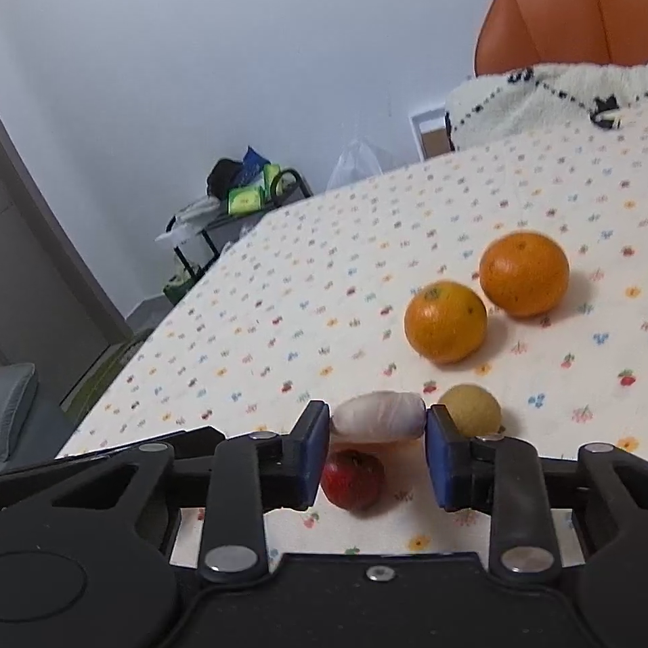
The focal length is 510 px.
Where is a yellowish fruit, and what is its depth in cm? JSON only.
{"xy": [447, 314], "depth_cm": 22.6}
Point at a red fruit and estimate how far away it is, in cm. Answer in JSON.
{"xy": [353, 477], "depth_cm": 17.7}
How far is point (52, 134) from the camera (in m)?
2.19
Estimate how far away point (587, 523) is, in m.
0.08
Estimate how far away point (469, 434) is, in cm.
17.8
